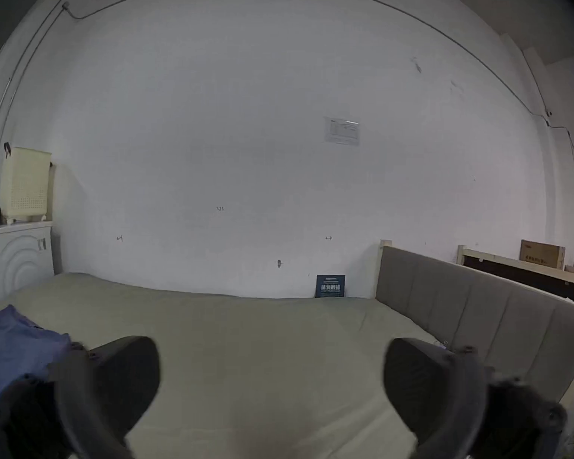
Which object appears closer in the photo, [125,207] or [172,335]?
[172,335]

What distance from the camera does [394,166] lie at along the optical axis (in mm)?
1201

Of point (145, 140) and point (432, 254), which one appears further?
point (432, 254)

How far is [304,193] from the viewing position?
45.19 inches

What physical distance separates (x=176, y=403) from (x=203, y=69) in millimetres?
1593

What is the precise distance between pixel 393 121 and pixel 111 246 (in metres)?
1.961

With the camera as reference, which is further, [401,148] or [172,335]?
[401,148]

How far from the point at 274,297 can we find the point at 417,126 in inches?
58.07

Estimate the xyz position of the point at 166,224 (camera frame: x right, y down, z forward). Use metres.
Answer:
(-0.670, -0.032, 1.058)

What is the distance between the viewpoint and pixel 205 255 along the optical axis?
3.591 ft

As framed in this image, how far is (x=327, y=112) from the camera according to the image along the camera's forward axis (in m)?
1.129

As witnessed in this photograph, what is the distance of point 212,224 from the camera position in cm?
109.4

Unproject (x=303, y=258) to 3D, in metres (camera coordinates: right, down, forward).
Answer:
(0.090, 0.159, 1.170)

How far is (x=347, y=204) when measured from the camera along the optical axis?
118.1 centimetres

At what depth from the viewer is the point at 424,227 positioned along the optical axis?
1.257 metres

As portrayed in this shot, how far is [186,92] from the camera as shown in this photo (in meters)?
1.023

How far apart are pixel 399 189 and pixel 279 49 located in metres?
1.184

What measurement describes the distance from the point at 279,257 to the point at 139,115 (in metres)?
1.237

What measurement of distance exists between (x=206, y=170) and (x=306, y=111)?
661 mm

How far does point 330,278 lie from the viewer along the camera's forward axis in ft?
3.933

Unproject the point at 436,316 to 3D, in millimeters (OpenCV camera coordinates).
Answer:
(575, 322, 637)
